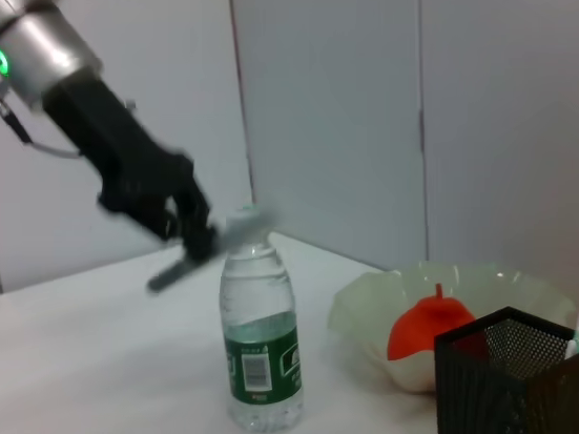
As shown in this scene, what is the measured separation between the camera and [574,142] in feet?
1.83

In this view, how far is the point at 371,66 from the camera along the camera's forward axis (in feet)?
2.48

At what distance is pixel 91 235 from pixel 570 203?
667 millimetres

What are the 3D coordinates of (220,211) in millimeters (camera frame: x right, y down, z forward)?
(-114, -9, 1051)

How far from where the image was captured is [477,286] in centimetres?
64.7

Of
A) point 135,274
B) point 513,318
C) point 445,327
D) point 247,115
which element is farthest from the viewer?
point 247,115

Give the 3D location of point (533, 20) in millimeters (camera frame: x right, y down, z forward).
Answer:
(216, -174, 563)

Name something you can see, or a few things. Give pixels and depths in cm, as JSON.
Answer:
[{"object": "bottle", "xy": [260, 347], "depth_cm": 48.7}, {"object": "art knife", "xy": [219, 245], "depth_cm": 49.8}]

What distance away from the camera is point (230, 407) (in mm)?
555

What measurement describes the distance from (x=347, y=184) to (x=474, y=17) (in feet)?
0.97

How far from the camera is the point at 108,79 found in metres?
0.92

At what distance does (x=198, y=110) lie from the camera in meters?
1.00

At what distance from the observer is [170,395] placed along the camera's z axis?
58.5 centimetres

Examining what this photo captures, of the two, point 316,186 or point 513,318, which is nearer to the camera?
point 513,318

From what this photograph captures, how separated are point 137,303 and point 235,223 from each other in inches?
14.80

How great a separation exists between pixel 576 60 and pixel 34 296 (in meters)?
0.71

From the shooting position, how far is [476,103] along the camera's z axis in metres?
0.64

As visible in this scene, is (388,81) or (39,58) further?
(388,81)
